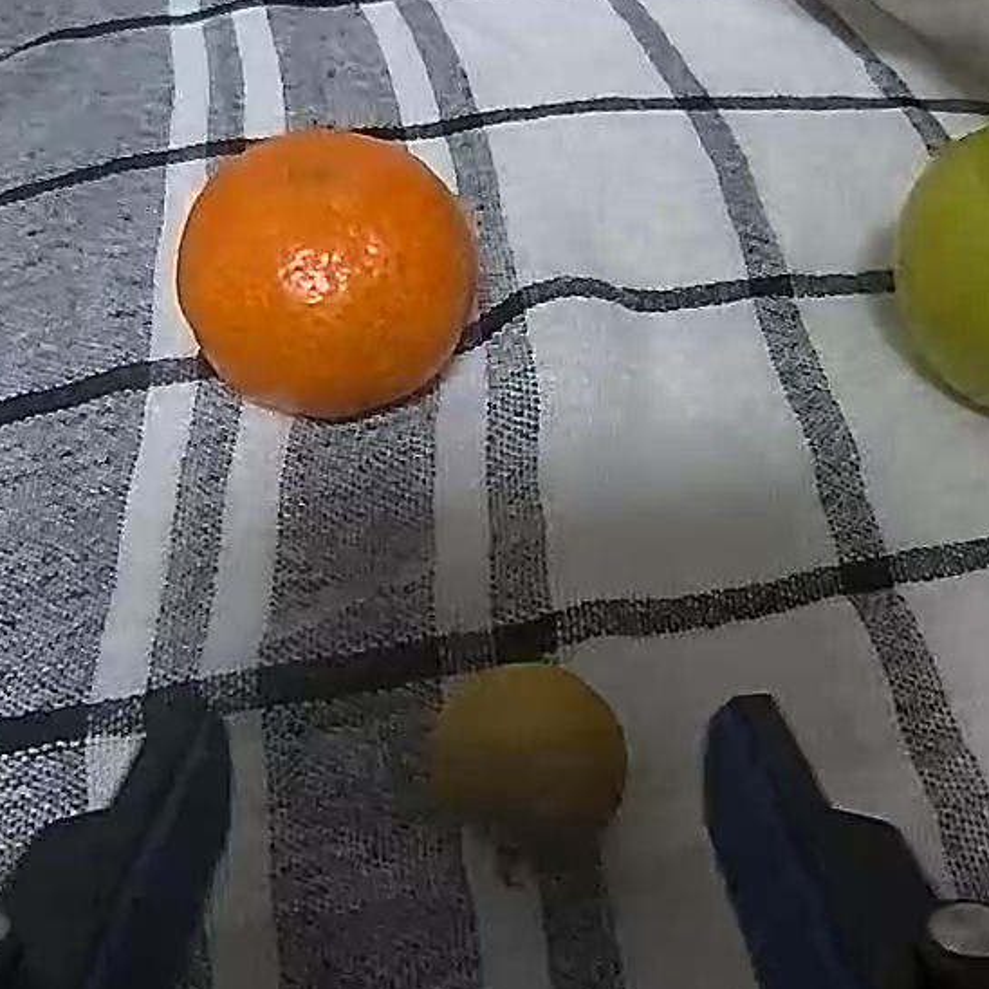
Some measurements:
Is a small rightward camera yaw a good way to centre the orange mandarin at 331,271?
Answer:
No
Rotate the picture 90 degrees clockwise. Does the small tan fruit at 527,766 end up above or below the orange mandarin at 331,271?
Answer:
Below
